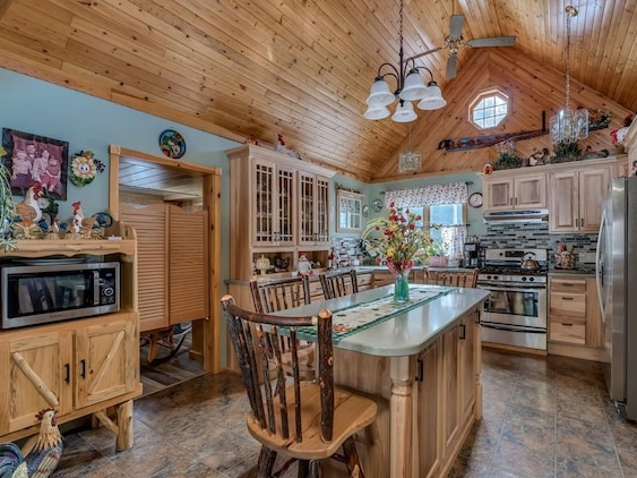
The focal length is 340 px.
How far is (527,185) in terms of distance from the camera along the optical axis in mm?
4356

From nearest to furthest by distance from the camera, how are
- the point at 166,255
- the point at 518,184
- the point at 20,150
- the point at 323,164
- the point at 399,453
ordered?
the point at 399,453, the point at 20,150, the point at 166,255, the point at 518,184, the point at 323,164

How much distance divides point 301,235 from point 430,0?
299cm

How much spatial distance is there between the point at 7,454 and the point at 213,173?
8.87ft

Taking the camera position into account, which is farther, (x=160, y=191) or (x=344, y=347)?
(x=160, y=191)

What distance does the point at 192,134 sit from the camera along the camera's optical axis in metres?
3.41

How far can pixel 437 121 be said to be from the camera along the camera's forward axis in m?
5.39

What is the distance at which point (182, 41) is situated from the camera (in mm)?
2746

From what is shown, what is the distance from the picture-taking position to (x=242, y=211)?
3.62 m

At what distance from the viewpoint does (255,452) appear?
2.22 metres

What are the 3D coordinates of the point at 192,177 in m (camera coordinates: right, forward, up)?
(-1.64, 4.49, 0.81)

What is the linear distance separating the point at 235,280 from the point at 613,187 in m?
3.48

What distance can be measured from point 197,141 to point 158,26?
1060 millimetres

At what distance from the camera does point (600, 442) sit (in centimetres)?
220

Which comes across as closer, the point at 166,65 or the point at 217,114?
the point at 166,65

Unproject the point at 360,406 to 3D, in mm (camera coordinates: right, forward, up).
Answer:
(188, 1488, -742)

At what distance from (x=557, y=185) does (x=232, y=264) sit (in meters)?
4.11

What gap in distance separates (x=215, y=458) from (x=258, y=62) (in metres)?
3.27

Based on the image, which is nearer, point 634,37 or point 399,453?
point 399,453

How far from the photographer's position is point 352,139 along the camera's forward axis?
509 cm

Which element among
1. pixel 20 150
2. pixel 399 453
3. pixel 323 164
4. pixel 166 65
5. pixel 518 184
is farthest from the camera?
pixel 323 164

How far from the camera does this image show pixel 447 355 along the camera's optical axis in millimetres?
1848

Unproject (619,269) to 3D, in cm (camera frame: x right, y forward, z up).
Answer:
(231, 249, -23)
